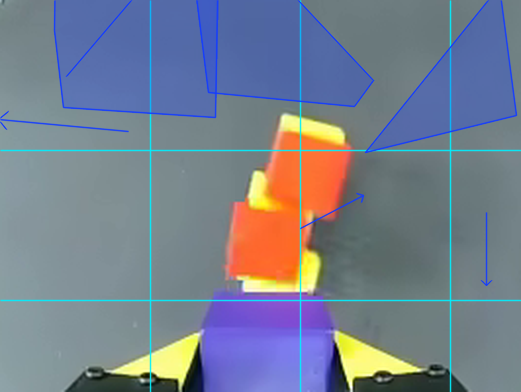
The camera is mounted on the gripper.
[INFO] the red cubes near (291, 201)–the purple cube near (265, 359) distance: 8.2 cm.
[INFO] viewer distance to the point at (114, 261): 28.8 cm.
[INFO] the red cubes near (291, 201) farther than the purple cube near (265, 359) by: 7.3 cm.
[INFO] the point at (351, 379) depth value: 7.7 cm.
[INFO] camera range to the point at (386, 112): 28.6 cm.
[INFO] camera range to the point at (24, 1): 30.8 cm.
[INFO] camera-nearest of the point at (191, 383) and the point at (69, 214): The point at (191, 383).
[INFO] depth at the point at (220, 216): 28.6 cm.
